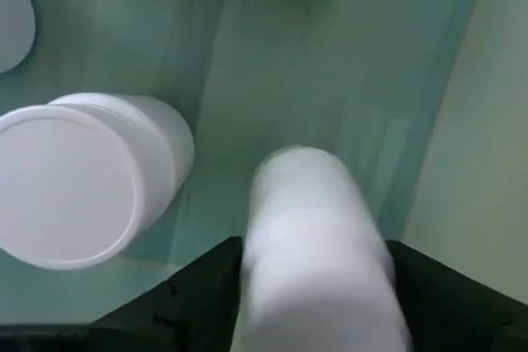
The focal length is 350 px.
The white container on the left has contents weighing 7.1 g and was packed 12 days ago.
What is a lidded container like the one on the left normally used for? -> storing things inside
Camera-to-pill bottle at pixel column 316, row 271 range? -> Approximately 76 mm
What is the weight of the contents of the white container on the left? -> 7.1 g
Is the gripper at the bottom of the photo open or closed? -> open, around a white object
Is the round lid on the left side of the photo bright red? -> No, the round lid on the left is white.
